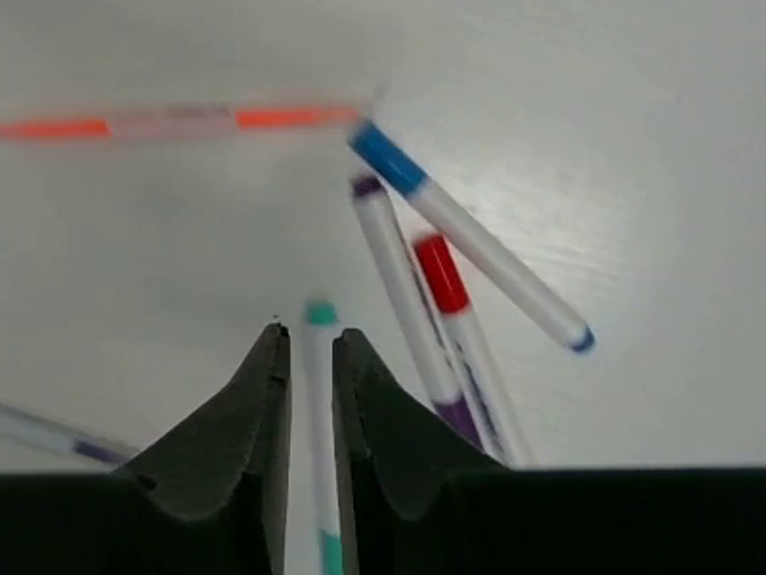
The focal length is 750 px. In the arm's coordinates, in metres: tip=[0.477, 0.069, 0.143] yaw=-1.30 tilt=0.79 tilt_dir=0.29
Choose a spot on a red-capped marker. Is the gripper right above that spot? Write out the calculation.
Red-capped marker: pixel (446, 281)
Going straight down, the gripper lands at: (323, 264)
Error right in the image: about 0.048 m
Error up in the image: about -0.007 m
Image right, in the arm's axes = (cos(yaw), sin(yaw)) = (cos(-1.30), sin(-1.30)) = (0.267, -0.964)
Image up, in the arm's axes = (-sin(yaw), cos(yaw)) = (0.964, 0.267)
Move = error right * image right + error up * image up = 0.048 * (0.267, -0.964) + (-0.007) * (0.964, 0.267) = (0.006, -0.048) m
Target = tip + move = (0.477, 0.069) + (0.006, -0.048) = (0.483, 0.021) m
Distance to move = sqrt(0.006^2 + (-0.048)^2) = 0.048 m
Lined up (within 0.02 m)? 0.048 >= 0.02, so no
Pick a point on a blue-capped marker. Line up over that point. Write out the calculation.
Blue-capped marker: pixel (373, 146)
Going straight down, the gripper lands at: (323, 264)
Error right in the image: about 0.020 m
Error up in the image: about 0.046 m
Image right, in the arm's axes = (cos(yaw), sin(yaw)) = (cos(-1.30), sin(-1.30)) = (0.267, -0.964)
Image up, in the arm's axes = (-sin(yaw), cos(yaw)) = (0.964, 0.267)
Move = error right * image right + error up * image up = 0.020 * (0.267, -0.964) + 0.046 * (0.964, 0.267) = (0.050, -0.007) m
Target = tip + move = (0.477, 0.069) + (0.050, -0.007) = (0.527, 0.062) m
Distance to move = sqrt(0.050^2 + (-0.007)^2) = 0.050 m
Lined up already (within 0.02 m)? 0.050 >= 0.02, so no
